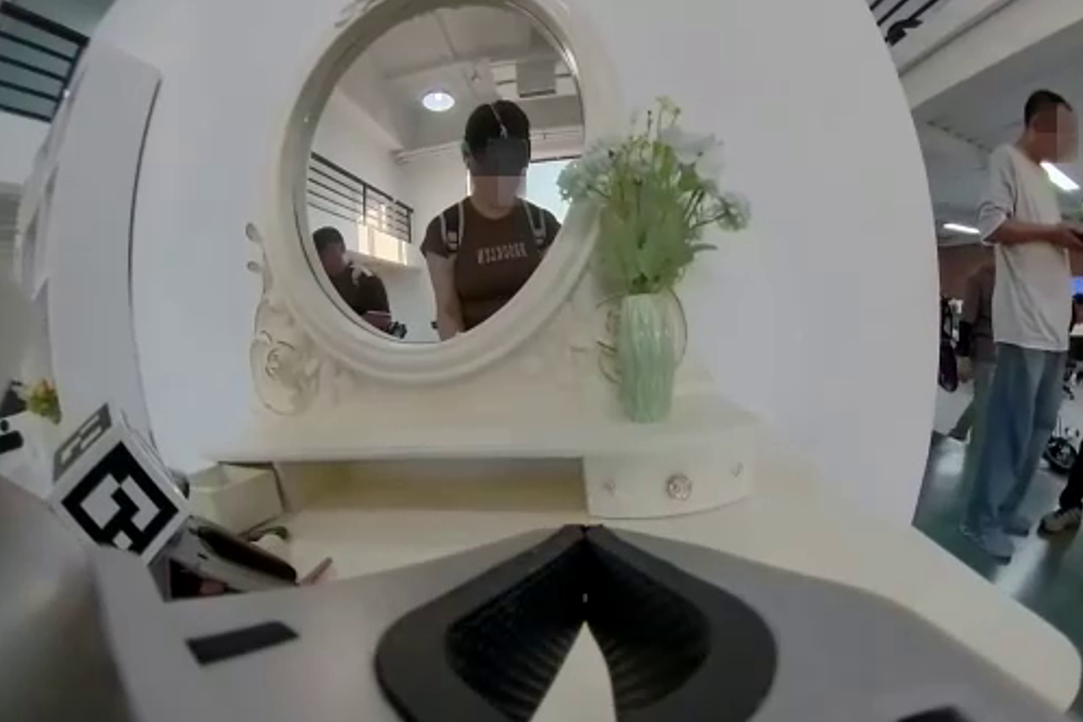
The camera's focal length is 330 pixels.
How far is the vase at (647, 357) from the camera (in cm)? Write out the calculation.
True size ≈ 5.6 cm
Opposite edges: (618, 357), (677, 357)
Size in the image = 677 − 618 = 59 px
Distance from the camera = focal length × true size ÷ size in the image = 330 × 5.6 ÷ 59 = 31.3 cm
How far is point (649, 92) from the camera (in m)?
0.34
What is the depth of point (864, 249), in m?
0.40
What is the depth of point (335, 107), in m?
0.36
